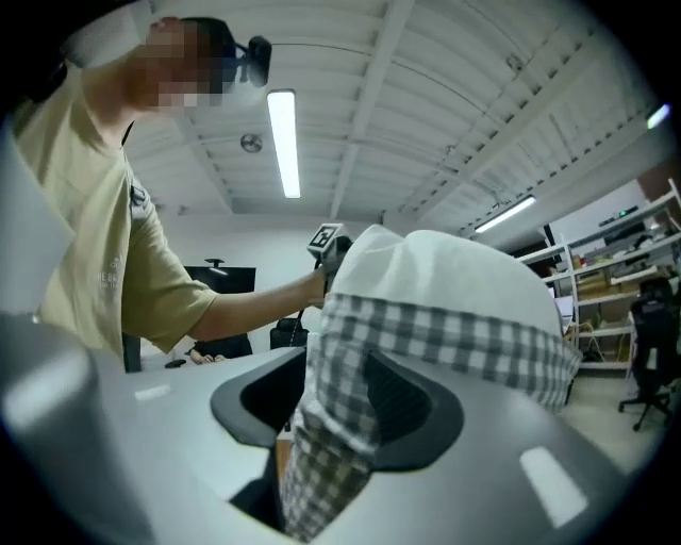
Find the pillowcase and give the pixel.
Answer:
[448,342]

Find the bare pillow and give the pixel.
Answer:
[448, 270]

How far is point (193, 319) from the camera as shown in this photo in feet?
0.820

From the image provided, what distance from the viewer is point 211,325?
0.895 feet

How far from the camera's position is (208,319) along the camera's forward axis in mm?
269
